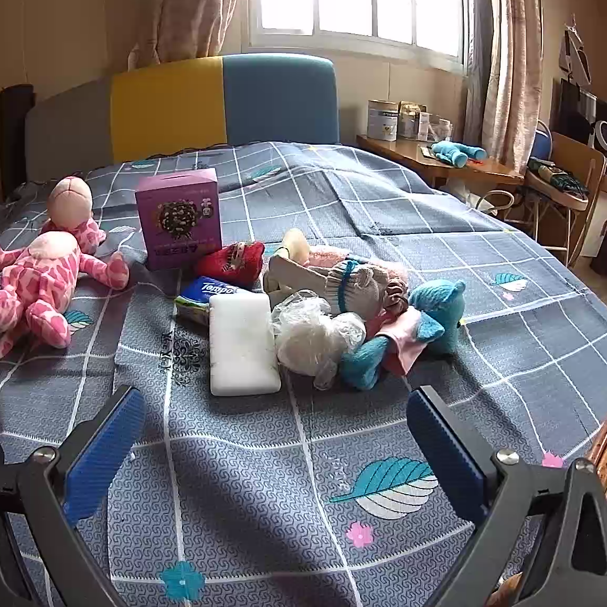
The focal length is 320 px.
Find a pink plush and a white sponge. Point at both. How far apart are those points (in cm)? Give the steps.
Pink plush: at (32, 300), depth ≈ 28.5 cm
White sponge: at (242, 352), depth ≈ 26.6 cm
Difference in the image plane ≈ 24.5 cm
Depth difference = 28.5 - 26.6 = 1.9 cm
Distance = √(difference in the image plane² + depth difference²) = √(24.5² + 1.9²) = 24.6 cm
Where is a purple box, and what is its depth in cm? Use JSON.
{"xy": [178, 205], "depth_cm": 36.7}
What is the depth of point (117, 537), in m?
0.15
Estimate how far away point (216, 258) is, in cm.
39.6
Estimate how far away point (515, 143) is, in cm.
107.2
